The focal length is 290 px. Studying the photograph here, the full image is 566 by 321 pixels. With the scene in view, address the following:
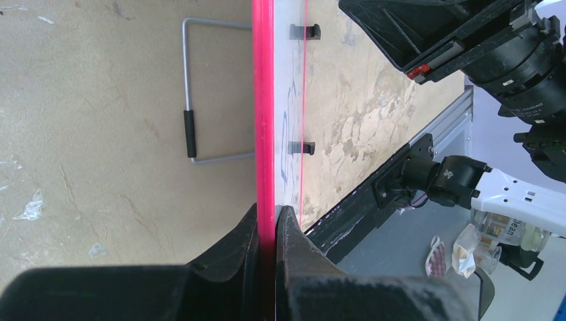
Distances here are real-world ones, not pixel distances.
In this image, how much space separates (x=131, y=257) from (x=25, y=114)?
0.169m

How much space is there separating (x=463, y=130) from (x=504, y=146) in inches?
3.97

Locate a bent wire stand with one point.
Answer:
(193, 127)

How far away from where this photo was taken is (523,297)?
1.896 metres

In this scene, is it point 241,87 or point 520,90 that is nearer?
point 520,90

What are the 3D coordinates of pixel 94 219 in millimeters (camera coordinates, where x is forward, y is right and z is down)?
(280, -190, 55)

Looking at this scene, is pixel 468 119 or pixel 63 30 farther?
pixel 468 119

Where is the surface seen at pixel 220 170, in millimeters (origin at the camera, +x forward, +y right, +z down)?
(350, -82, 9)

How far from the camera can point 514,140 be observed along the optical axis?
0.271m

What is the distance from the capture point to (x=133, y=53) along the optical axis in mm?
265

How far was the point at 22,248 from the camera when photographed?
0.252m

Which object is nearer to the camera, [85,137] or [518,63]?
[518,63]

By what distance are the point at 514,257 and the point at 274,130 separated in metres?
1.991

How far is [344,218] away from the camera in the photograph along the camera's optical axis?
52.0cm

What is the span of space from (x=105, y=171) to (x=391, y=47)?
289mm

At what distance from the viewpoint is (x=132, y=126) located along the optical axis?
280mm

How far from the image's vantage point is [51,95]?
0.779ft

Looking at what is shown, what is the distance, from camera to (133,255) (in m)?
0.311
